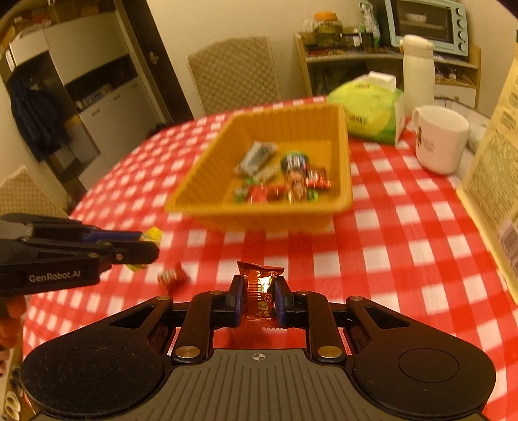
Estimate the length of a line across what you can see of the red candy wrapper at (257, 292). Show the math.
Real size ≈ 3.6 cm
Edges: (254, 325), (260, 265)
Size in the image = √((260 - 254)² + (325 - 265)²) = 60 px
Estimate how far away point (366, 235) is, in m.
0.259
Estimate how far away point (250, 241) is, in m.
0.298
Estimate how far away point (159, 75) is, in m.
2.597
